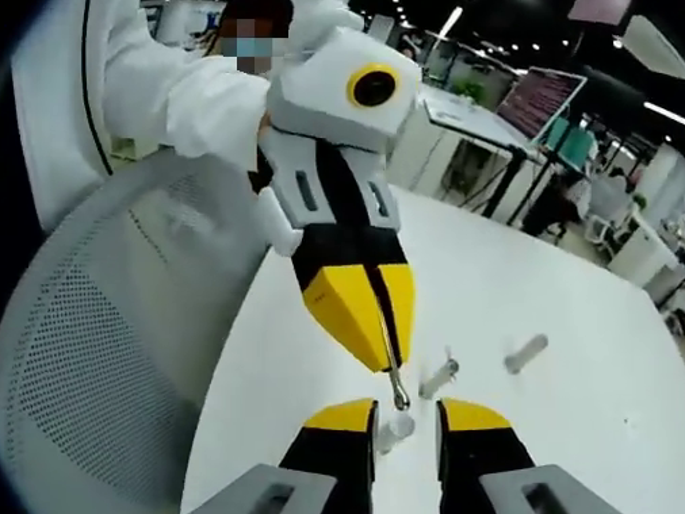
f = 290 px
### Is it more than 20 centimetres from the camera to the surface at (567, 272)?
yes

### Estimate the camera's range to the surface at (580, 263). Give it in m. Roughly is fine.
0.57

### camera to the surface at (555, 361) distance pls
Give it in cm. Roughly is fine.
32

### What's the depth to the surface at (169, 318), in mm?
260

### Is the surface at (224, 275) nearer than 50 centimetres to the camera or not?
yes

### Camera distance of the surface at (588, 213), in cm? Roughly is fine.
174

